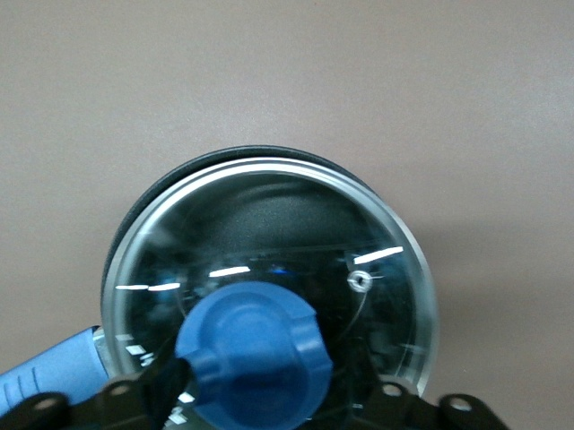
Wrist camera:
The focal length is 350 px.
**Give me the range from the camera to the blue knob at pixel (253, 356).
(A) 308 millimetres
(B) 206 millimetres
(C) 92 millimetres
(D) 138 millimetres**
D

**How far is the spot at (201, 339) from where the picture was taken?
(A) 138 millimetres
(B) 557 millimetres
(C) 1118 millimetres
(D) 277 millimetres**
A

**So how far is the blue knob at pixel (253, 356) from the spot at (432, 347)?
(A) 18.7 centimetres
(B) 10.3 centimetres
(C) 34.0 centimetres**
B

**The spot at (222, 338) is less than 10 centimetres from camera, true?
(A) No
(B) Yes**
A

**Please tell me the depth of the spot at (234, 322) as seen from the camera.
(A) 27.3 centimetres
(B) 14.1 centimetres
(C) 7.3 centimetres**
B

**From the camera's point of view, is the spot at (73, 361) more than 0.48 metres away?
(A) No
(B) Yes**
A

